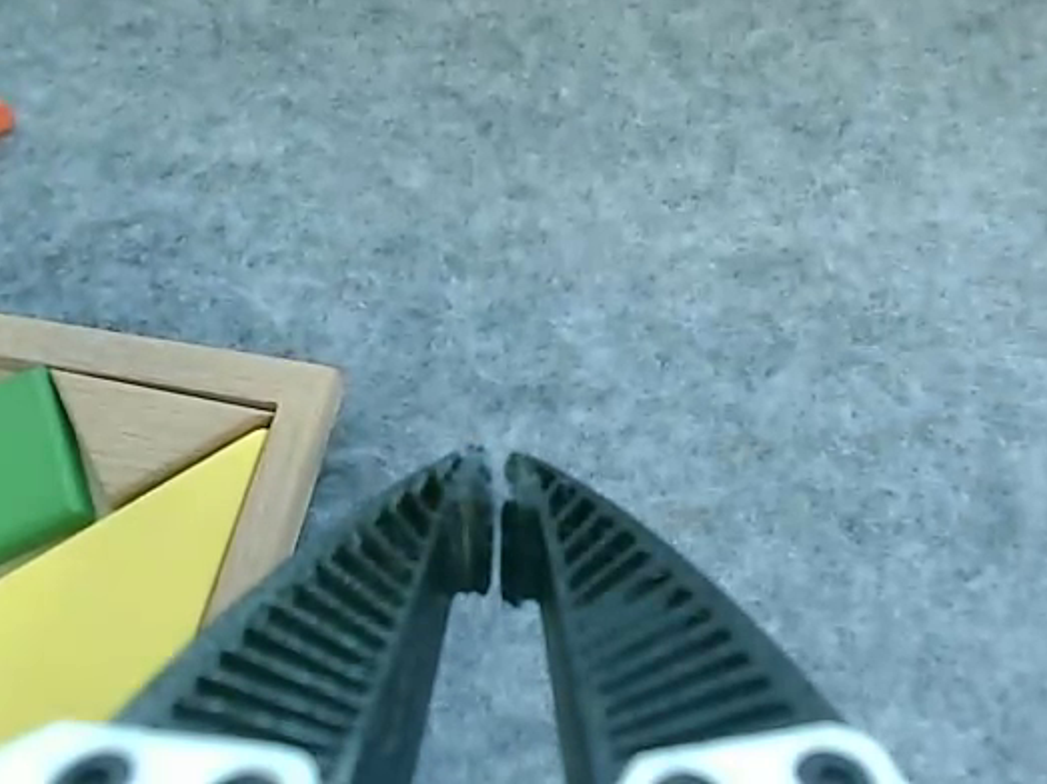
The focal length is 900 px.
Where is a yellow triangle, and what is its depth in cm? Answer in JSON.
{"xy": [59, 643], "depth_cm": 15.9}
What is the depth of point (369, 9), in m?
0.25
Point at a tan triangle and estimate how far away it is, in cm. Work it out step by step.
Location: (139, 435)
Opposite edges: (143, 491), (162, 391)
Apparent span = sqrt((162 - 143)^2 + (491 - 391)^2) = 102 px
True span ≈ 2.0 cm
Distance from the camera = focal length * true span / apparent span = 900 * 2.0 / 102 = 17.6 cm
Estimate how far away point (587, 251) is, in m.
0.21
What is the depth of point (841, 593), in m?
0.17
